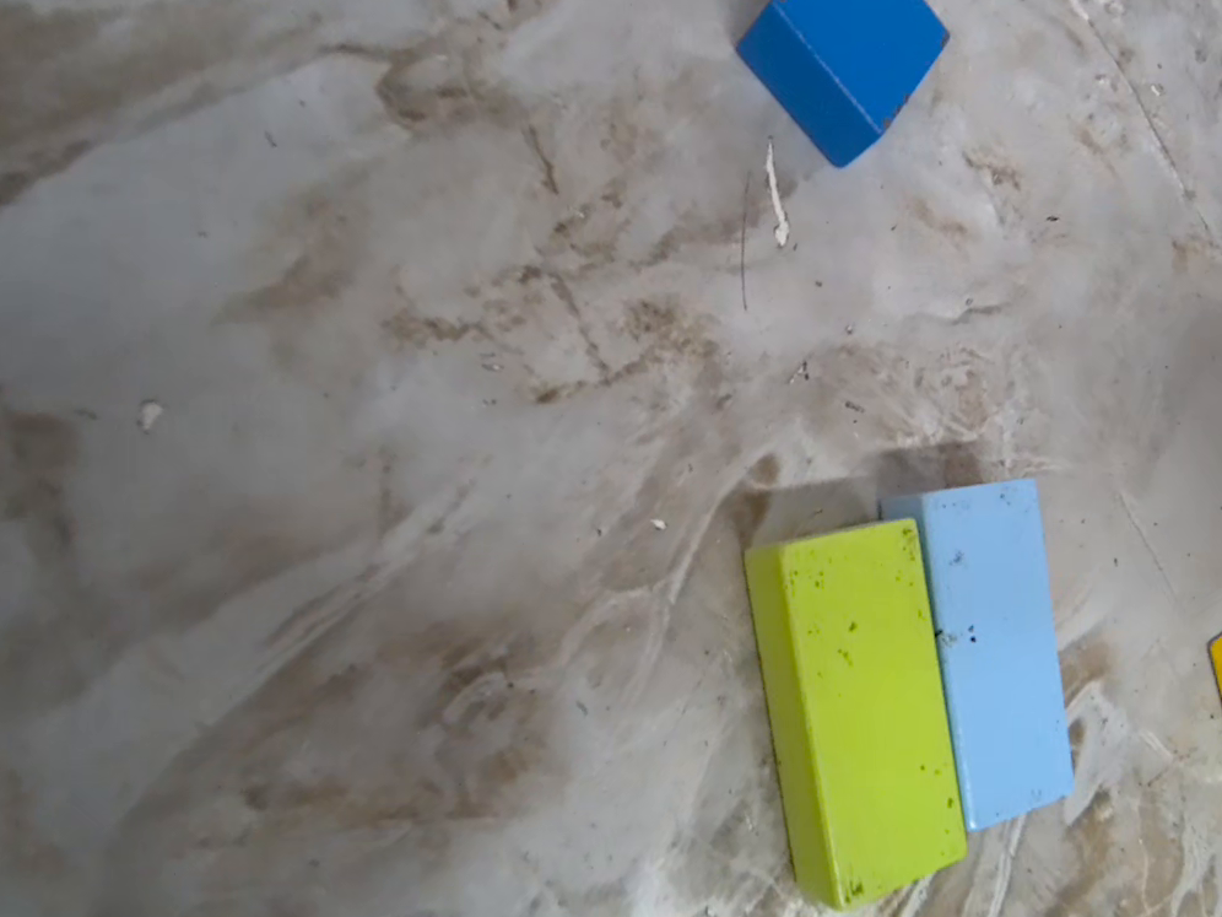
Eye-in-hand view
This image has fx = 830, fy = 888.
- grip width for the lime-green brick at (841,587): 32 mm
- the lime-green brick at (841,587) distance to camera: 146 mm
